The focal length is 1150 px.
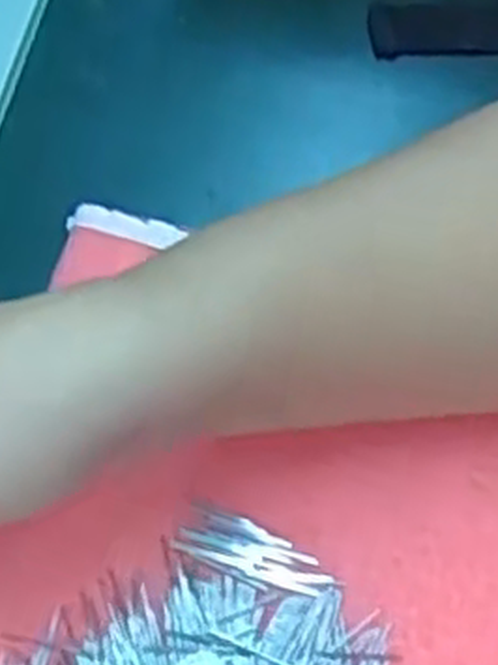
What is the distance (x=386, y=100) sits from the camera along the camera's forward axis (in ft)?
1.488

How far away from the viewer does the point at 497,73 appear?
0.454 metres

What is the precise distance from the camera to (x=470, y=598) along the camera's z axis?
332 millimetres

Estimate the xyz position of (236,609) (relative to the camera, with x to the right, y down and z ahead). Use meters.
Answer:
(-0.003, 0.079, 0.325)

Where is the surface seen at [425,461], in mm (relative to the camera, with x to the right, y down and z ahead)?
(54, 40, 354)

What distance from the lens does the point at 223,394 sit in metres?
0.299

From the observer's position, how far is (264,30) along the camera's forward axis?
1.527ft

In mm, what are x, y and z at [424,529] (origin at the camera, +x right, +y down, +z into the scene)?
(52, 59, 343)

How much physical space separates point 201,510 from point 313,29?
21.6 centimetres

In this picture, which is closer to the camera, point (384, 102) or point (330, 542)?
point (330, 542)

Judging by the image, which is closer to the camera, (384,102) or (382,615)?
(382,615)

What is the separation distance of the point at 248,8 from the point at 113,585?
0.814 feet

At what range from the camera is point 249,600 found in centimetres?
32.7

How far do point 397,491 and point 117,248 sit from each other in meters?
0.126

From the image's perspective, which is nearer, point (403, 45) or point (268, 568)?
point (268, 568)

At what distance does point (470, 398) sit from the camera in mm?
340

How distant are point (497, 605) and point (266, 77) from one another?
0.744ft

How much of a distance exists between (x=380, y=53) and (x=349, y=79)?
0.052ft

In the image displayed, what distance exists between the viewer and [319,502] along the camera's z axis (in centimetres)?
34.5

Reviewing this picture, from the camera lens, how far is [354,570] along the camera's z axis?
13.17 inches

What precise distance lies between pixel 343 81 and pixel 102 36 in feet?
0.310
